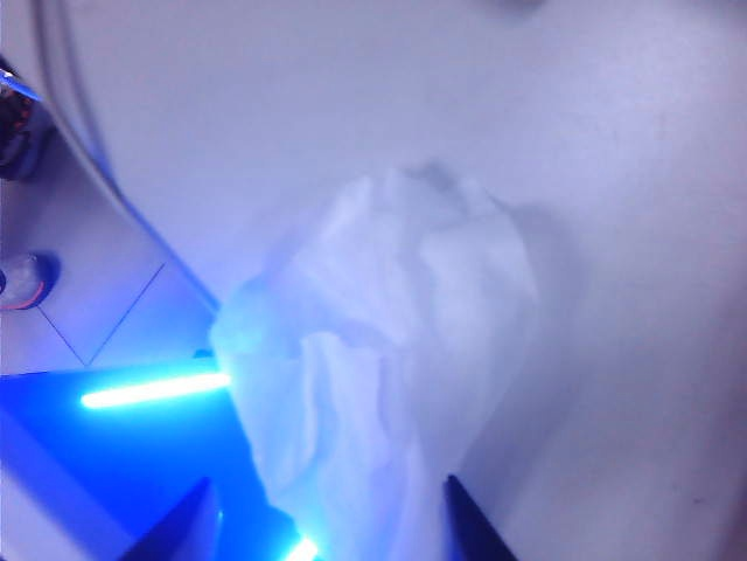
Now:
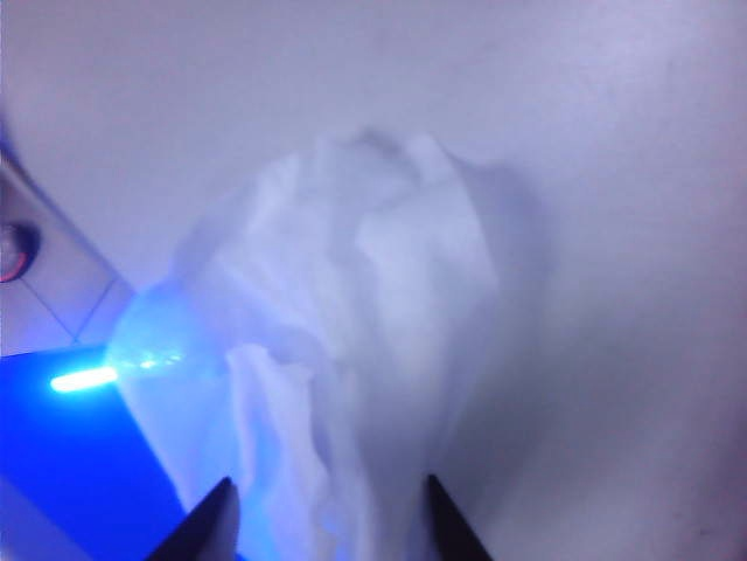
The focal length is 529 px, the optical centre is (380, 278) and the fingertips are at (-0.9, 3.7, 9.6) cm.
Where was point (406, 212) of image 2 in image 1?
[455, 234]
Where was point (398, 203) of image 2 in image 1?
[448, 228]
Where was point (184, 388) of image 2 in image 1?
[265, 365]
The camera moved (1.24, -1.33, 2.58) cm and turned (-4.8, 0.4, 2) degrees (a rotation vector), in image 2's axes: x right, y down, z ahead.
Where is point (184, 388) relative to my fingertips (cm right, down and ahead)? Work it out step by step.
Match in image 1: (265, 365)
Lens distortion: small
With the camera's turn undone = (265, 365) rotated by (4.8, -0.4, -2) degrees = (265, 324)
Shift in x = 265 − 184 = 81 px
Pixels from centre = 265 − 380 = -115 px
Depth = (focal length × move right − pixels from centre × move ahead) ÷ shift = (529 × 1.24 − (-115) × 2.58) ÷ 81 = (655.96 − (-296.7)) ÷ 81 = 952.66 ÷ 81 = 11.8 cm
Right of the camera = (x − centre x) × depth ÷ focal length = (184 − 380) × 11.8 ÷ 529 = -4.4 cm
Down from the camera = (y − centre y) × depth ÷ focal length = (388 − 278) × 11.8 ÷ 529 = 2.5 cm
Offset = (right, down, depth) − fingertips = (-4.4, 2.5, 11.8) − (-0.9, 3.7, 9.6) = (-3.5, -1.2, 2.2) cm
Would closing now pinch that exact spot? no
